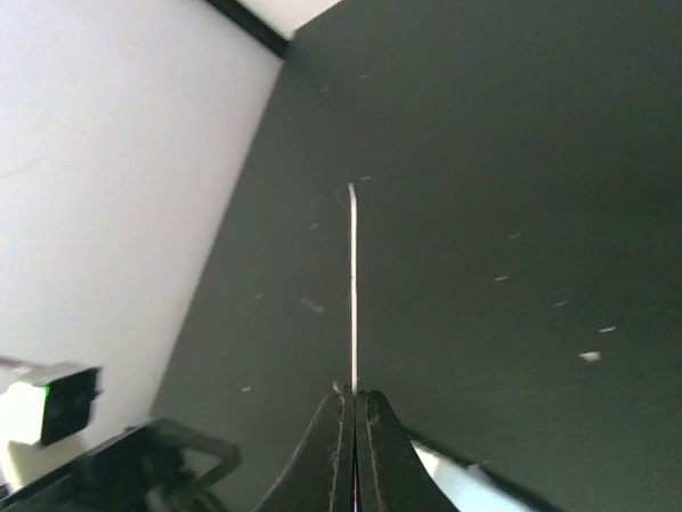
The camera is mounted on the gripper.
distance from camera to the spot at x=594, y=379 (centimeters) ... 25
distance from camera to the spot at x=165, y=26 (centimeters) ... 74
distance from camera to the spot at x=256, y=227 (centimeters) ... 63
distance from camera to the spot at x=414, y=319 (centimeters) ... 36
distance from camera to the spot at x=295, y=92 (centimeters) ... 70
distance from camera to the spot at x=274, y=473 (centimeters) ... 42
